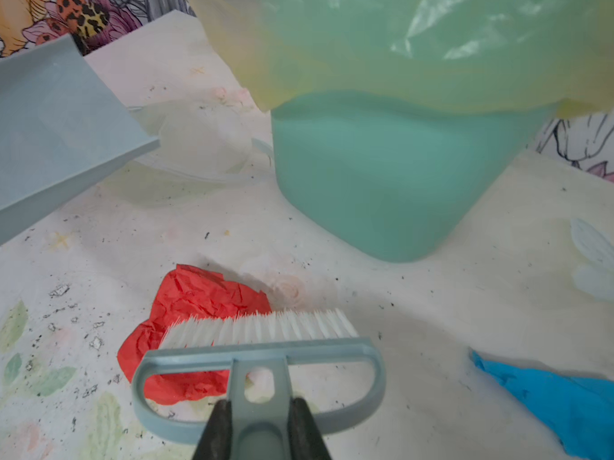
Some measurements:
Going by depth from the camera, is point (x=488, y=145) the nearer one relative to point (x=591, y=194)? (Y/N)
Y
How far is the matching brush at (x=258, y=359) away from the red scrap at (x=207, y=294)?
Roughly 13.6 centimetres in a straight line.
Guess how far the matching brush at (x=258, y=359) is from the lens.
11.9 centimetres.
